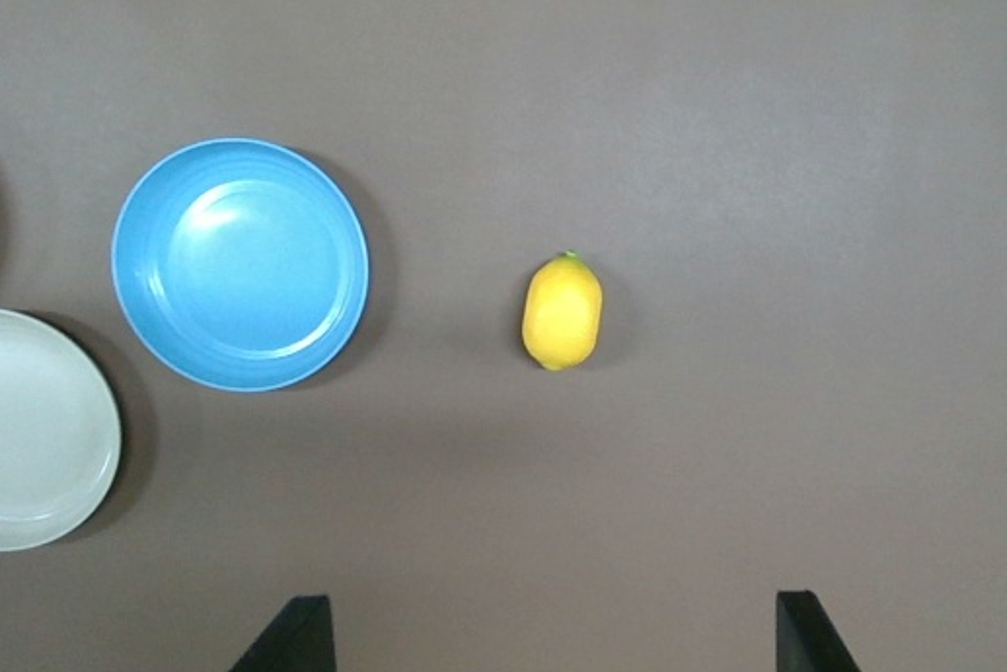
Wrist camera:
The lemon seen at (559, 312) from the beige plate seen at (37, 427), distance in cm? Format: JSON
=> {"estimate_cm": 44.1}
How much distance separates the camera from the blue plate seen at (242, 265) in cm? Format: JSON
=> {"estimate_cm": 60.2}
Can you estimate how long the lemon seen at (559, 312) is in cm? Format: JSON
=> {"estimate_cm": 9.1}
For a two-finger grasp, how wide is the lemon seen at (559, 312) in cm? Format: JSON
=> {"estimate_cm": 5.9}
